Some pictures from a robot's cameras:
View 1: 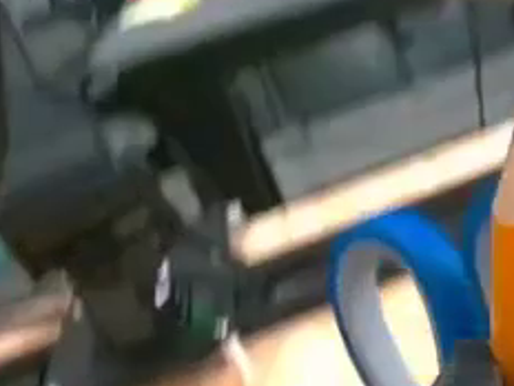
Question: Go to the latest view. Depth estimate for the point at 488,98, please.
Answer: Seen from the camera, the point at 488,98 lies at a depth of 2956 millimetres.

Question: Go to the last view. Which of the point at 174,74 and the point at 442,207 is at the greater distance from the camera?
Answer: Measured from the camera, the farther of the point at 174,74 and the point at 442,207 is the point at 174,74.

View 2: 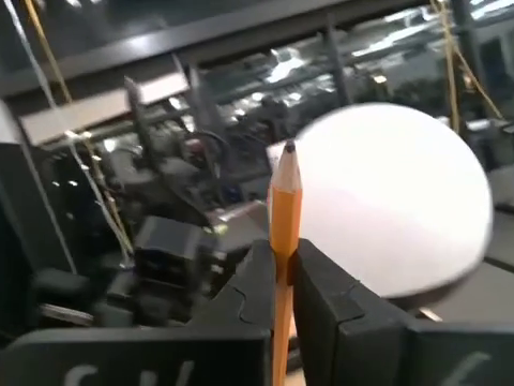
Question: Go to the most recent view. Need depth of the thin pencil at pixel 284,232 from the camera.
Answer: The thin pencil at pixel 284,232 has a depth from the camera of 93 millimetres.

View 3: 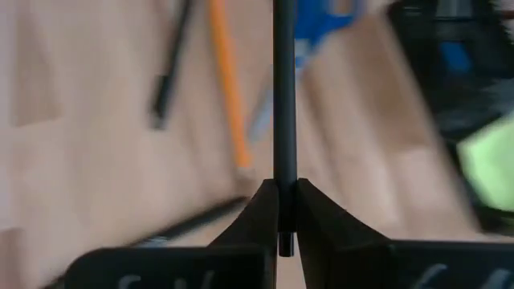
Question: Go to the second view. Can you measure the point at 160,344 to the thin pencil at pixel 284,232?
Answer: The segment joining the point at 160,344 and the thin pencil at pixel 284,232 has a length of 60 millimetres.

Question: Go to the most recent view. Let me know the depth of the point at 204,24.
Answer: The point at 204,24 lies at roughly 212 millimetres from the camera.

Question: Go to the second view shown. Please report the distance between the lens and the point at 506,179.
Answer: Measured from the camera, the point at 506,179 is 3608 millimetres away.

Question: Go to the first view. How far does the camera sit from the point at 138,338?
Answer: The point at 138,338 is at a depth of 489 millimetres.

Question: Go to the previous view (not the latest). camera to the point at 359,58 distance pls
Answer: As far as I can tell, the point at 359,58 is 3367 millimetres from the camera.

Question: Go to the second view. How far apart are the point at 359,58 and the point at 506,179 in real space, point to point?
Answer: Measured point to point, the point at 359,58 and the point at 506,179 are 1977 millimetres apart.

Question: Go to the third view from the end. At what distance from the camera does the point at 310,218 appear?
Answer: The depth of the point at 310,218 is 614 millimetres.

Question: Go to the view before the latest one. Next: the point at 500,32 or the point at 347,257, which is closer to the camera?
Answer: Of the point at 500,32 and the point at 347,257, nearest the camera position is the point at 347,257.

